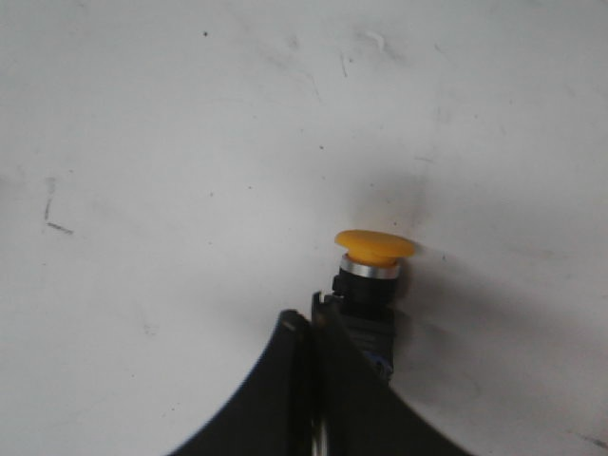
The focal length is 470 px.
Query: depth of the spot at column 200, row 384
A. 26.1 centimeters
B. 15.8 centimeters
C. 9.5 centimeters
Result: A
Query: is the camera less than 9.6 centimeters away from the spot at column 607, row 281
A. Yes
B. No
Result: B
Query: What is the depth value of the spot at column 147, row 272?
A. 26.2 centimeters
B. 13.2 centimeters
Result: A
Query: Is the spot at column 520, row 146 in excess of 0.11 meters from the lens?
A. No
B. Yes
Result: B
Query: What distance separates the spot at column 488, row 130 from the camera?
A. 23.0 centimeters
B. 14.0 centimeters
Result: A
